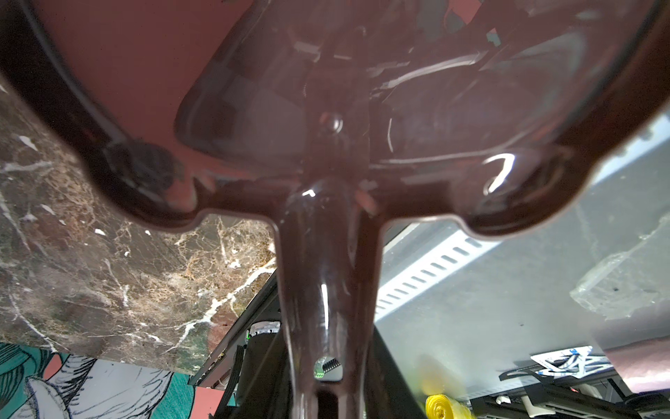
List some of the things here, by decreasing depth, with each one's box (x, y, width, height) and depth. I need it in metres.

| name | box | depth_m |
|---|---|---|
| pink object | [190, 387, 34, 32] | 0.442 |
| pink object | [43, 354, 19, 27] | 0.373 |

